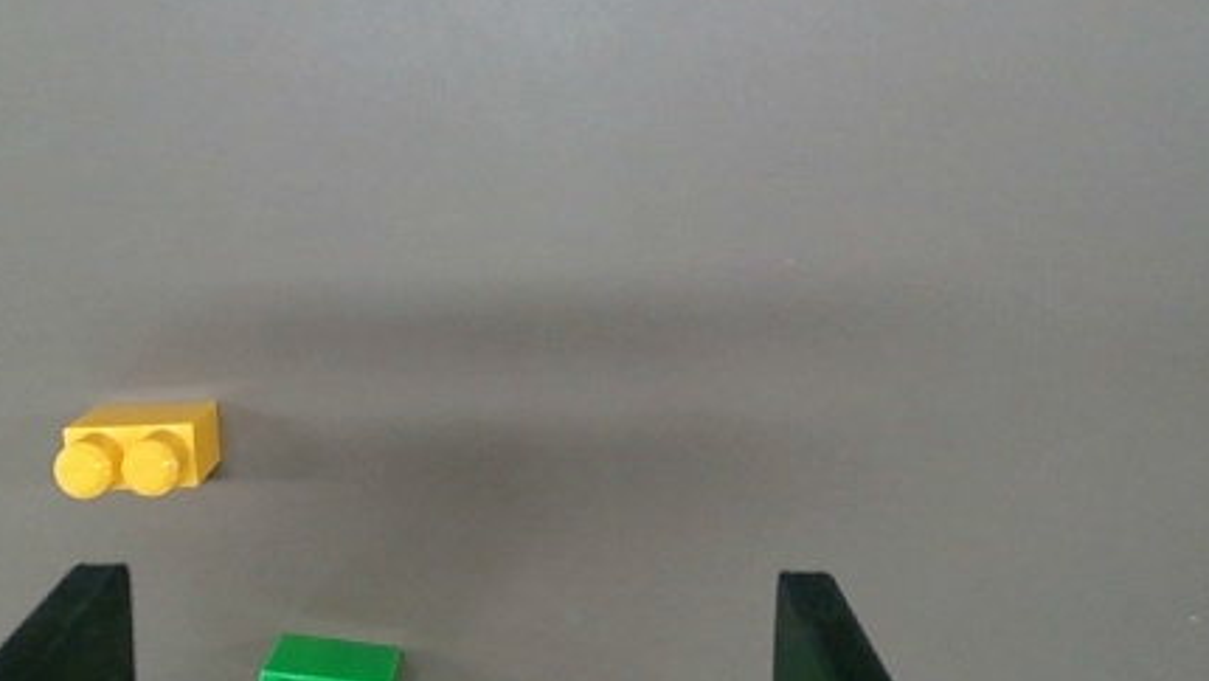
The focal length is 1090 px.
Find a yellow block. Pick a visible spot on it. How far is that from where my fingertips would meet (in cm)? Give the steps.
Where the fingertips would meet: at (460, 593), depth ≈ 16.4 cm
Yellow block: at (147, 448), depth ≈ 49.4 cm
Ahead = object depth − fingertip depth = 49.4 − 16.4 = 33.0 cm
Right of the fingertips ≈ -16.3 cm
Down from the fingertips ≈ 5.9 cm
Distance = √(ahead² + right² + down²) = √(33.0² + (-16.3)² + 5.9²) = 37.3 cm
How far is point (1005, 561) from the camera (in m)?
0.546
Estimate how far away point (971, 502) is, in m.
0.543
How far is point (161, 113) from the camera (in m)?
0.533
